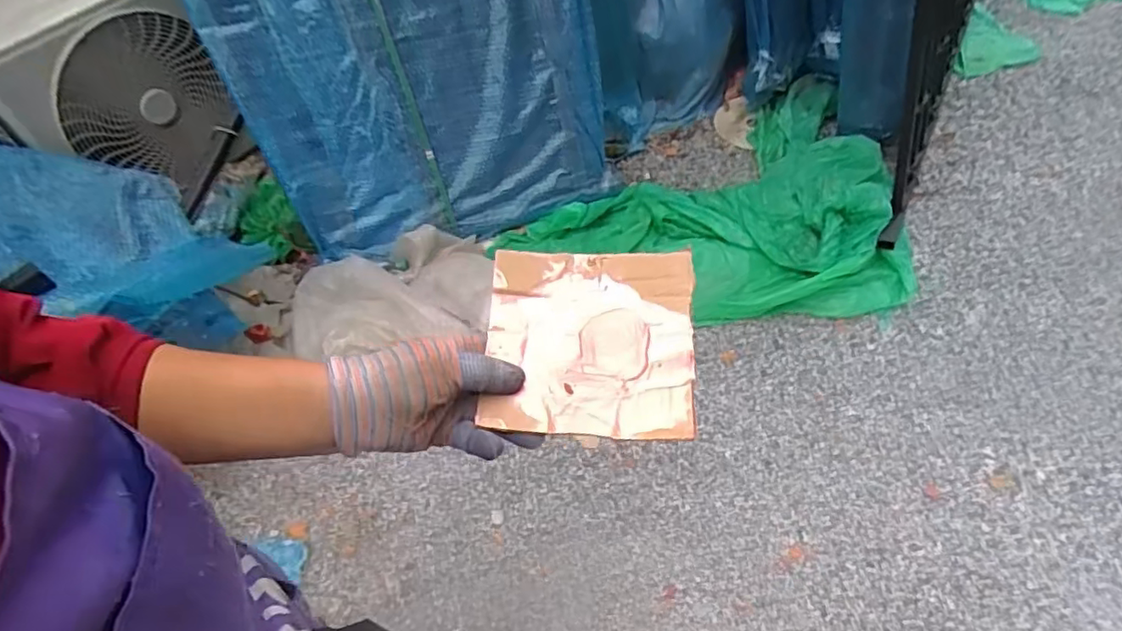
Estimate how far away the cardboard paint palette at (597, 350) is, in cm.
45.1
